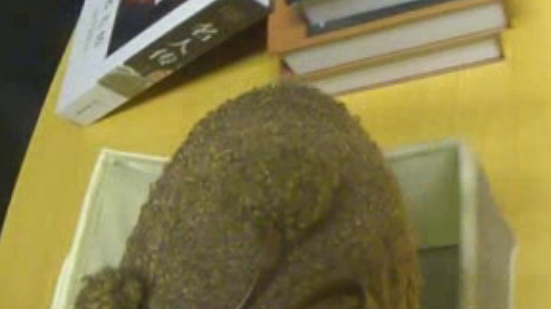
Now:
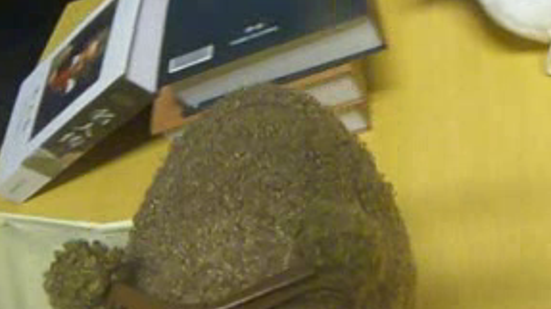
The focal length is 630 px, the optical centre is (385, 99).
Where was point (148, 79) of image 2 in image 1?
out of view
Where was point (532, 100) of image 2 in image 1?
out of view
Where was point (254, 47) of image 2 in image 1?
out of view
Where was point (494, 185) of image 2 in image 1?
out of view
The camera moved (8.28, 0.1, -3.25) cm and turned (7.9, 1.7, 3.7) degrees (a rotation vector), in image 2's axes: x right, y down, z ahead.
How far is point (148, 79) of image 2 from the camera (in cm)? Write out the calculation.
In image 1: out of view, so can't triangulate
Estimated depth ≈ 48.1 cm
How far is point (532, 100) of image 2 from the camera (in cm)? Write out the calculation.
In image 1: out of view, so can't triangulate
Estimated depth ≈ 46.5 cm
